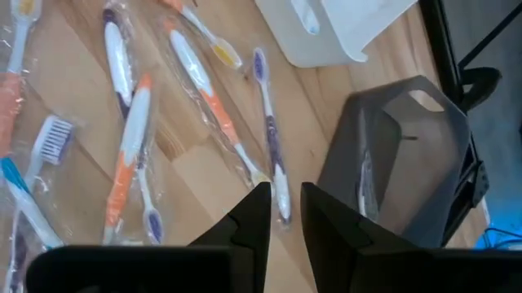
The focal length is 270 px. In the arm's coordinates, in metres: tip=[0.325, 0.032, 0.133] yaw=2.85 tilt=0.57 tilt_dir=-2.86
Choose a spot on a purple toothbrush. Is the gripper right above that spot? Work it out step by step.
Purple toothbrush: at (272, 150)
Going straight down, the gripper lands at: (196, 159)
Offset right in the image ~ 0.079 m
Offset up in the image ~ 0.006 m
Image right, in the arm's axes = (cos(yaw), sin(yaw)) = (cos(2.85), sin(2.85)) = (-0.958, 0.287)
Image up, in the arm's axes = (-sin(yaw), cos(yaw)) = (-0.287, -0.958)
Move = offset right * image right + offset up * image up = 0.079 * (-0.958, 0.287) + 0.006 * (-0.287, -0.958) = (-0.077, 0.017) m
New position = tip + move = (0.325, 0.032) + (-0.077, 0.017) = (0.248, 0.049) m
Length of the move = sqrt((-0.077)**2 + 0.017**2) = 0.079 m
Lined up (within 0.02 m)? 0.079 >= 0.02, so no
